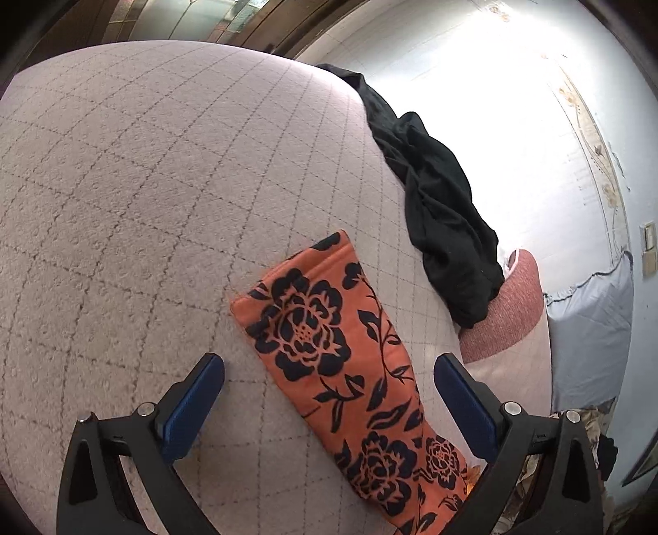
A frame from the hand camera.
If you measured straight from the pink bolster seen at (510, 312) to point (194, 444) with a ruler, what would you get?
540 millimeters.
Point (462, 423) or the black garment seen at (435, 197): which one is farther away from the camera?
The black garment seen at (435, 197).
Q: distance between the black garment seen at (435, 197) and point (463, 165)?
375 millimeters.
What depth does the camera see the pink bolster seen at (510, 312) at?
415 millimeters.
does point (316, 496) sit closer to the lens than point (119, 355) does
No.
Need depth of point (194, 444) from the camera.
89 millimeters.
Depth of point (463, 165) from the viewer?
581 millimeters.
